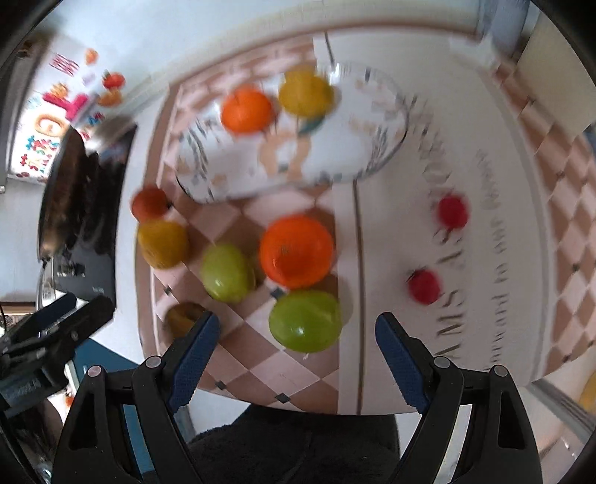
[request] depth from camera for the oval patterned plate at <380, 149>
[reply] 188 millimeters
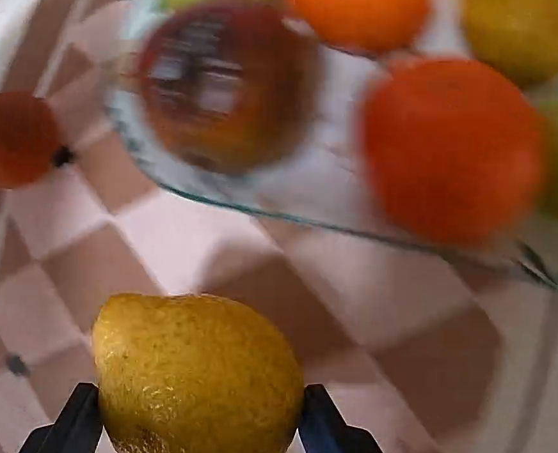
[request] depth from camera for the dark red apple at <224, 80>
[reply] 105 millimeters
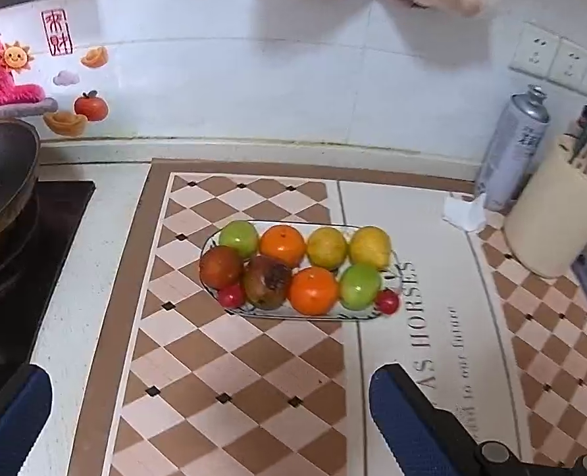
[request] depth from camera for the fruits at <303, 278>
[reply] 485 millimeters
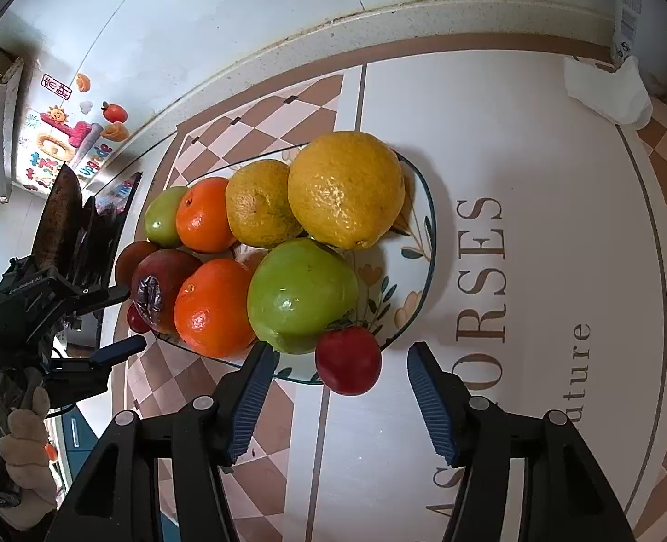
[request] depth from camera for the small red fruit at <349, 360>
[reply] 108 millimeters
